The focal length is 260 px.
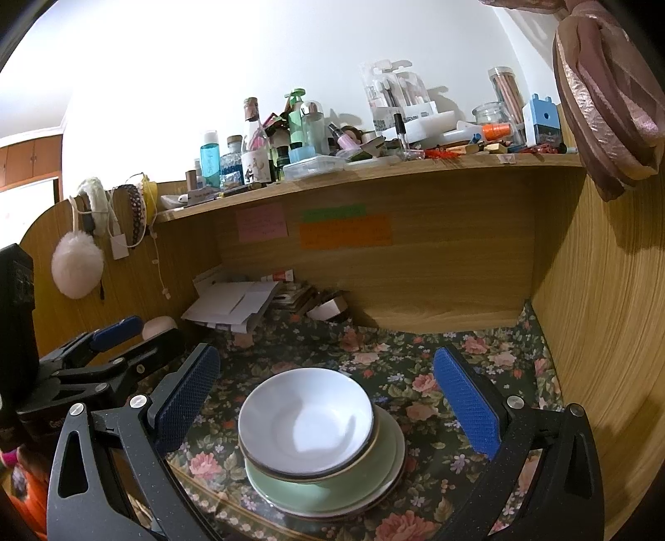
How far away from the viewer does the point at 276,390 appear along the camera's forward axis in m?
0.297

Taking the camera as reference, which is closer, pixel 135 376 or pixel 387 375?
pixel 135 376

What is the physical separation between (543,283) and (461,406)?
462mm

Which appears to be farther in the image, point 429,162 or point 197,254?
point 197,254

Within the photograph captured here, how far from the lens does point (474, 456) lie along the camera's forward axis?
0.213m

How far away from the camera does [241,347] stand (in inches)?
21.25

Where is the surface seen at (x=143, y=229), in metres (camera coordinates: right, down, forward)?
(-0.368, -0.093, 0.420)

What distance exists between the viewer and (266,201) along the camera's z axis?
0.592 m

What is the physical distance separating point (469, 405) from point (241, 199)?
37.2 cm

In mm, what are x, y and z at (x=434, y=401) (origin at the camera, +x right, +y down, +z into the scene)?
(169, 194, 340)

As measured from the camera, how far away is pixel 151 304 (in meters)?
0.471

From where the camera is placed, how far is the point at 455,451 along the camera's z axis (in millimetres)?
232

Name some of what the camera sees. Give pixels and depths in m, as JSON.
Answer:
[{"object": "floral-covered desk", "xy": [415, 374], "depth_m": 0.412}, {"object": "pale green plate", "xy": [374, 478], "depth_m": 0.209}, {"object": "white bowl", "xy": [309, 420], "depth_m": 0.284}]

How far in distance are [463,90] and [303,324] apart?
59.5cm

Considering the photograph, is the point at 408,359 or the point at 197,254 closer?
the point at 408,359

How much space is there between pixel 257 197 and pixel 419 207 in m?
0.312

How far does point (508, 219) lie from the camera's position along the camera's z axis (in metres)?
0.410

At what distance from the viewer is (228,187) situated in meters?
0.395
